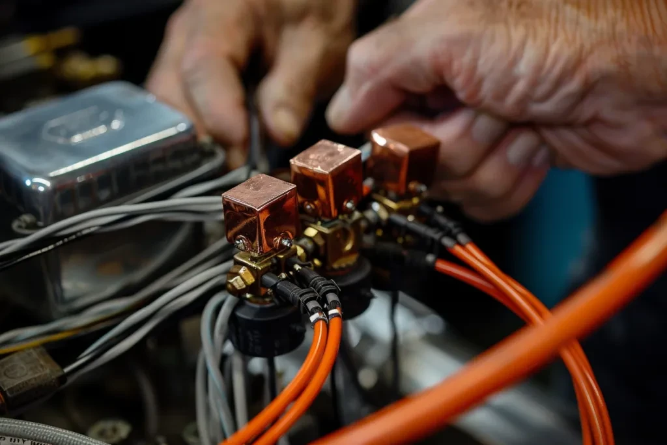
The estimated depth of the electrical connector seen at (421,230) from the camera is 36.7cm.
The black connector sleeve seen at (399,257) and the brass fitting seen at (256,269) differ in depth, and the closer of them is the brass fitting.
The estimated distance from the black connector sleeve seen at (399,257) to the electrical connector seen at (421,230) is 1.5cm.
The span of the electrical connector seen at (421,230) from edge to edge is 0.6cm.
The real-world width of the brass fitting seen at (256,269) is close to 1.8cm.
Seen from the camera, the copper cube seen at (260,214) lies at a depth of 30.9cm.
